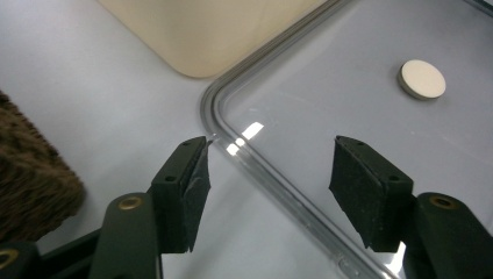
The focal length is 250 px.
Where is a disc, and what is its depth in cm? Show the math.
Position in the image: (422, 79)
Opposite edges: (400, 69), (444, 91)
Size in the image = √((444 − 400)² + (91 − 69)²) = 49 px
Actual size ≈ 3.8 cm
Distance from the camera = focal length × actual size ÷ size in the image = 250 × 3.8 ÷ 49 = 19.4 cm
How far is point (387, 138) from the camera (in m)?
0.17
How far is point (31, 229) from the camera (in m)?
0.11
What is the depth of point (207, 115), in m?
0.16
